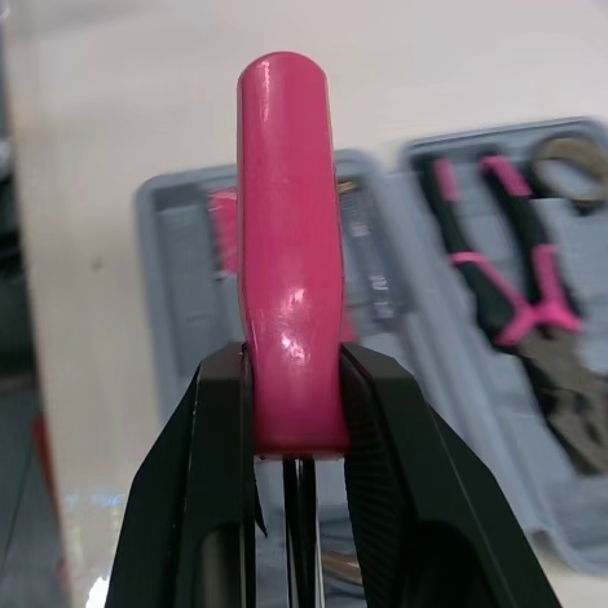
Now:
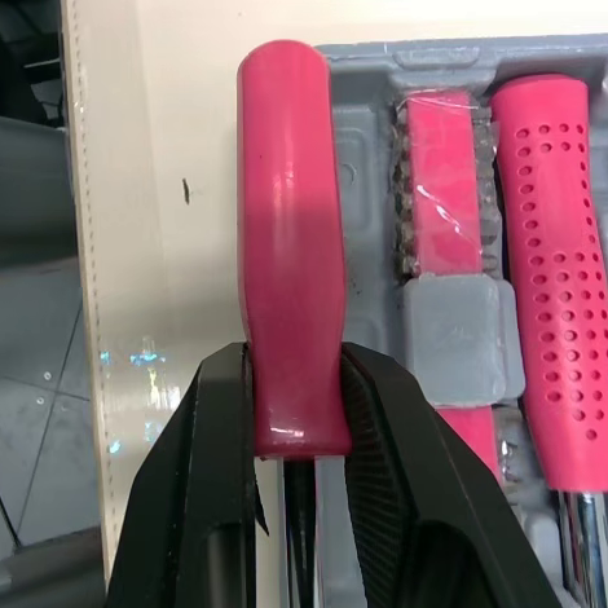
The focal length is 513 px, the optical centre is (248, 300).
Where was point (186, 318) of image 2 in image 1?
[115, 304]
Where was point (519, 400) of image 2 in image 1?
hidden
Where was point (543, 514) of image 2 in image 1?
hidden
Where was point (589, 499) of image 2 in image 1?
hidden
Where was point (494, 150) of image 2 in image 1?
hidden
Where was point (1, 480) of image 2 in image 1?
out of view
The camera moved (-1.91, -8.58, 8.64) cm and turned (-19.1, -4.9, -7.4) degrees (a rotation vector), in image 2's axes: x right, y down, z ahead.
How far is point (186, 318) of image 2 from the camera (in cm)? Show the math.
In image 1: (115, 304)
Lens distortion: small
With the camera's turn undone = (115, 304) rotated by (19.1, 4.9, 7.4) degrees = (167, 113)
Shift in y = 113 - 318 = -205 px
Pixels from centre = 113 - 300 = -187 px
Depth = (focal length · move down - pixels from centre · move ahead) / shift = (513 · (-8.58) - (-187) · 8.64) / (-205) = (-4401.54 - (-1615.68)) / (-205) = -2785.86 / (-205) = 13.6 cm
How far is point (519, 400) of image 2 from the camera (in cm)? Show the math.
In image 1: hidden, so can't triangulate
Depth by eye ≈ 12.1 cm
